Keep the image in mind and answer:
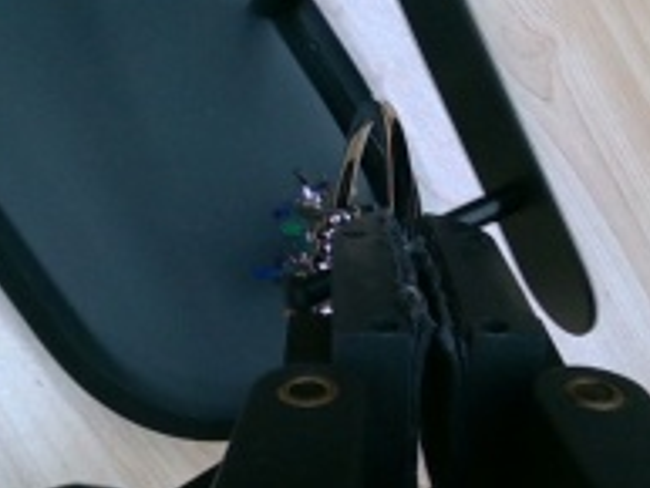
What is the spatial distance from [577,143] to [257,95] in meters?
0.146

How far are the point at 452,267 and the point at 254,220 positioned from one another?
0.217m

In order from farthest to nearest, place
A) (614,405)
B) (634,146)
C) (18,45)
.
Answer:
(634,146), (18,45), (614,405)

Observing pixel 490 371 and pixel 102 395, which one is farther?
pixel 102 395

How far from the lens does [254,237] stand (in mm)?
307

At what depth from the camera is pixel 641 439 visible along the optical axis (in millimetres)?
66

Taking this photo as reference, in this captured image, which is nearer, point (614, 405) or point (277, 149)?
point (614, 405)

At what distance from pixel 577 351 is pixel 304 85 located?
6.75 inches

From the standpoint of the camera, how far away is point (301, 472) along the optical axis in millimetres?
62

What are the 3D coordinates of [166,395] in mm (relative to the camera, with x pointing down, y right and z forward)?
(63, -65, 303)

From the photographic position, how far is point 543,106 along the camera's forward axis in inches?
12.89

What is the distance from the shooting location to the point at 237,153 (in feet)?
1.001

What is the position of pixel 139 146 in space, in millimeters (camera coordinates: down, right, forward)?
(-40, -75, 299)

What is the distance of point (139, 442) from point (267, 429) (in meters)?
0.255

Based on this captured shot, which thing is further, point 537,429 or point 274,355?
point 274,355

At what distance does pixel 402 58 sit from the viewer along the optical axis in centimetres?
31.8

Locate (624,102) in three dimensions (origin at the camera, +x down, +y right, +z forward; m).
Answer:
(-0.065, 0.138, 0.333)

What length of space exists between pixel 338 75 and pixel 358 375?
0.779ft

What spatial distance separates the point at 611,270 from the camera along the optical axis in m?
0.334

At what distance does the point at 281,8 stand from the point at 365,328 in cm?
23.9

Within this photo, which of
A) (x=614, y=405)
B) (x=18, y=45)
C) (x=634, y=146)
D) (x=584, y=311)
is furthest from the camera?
(x=634, y=146)

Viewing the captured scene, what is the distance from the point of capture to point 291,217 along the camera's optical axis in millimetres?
308

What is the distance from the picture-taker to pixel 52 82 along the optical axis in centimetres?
29.4
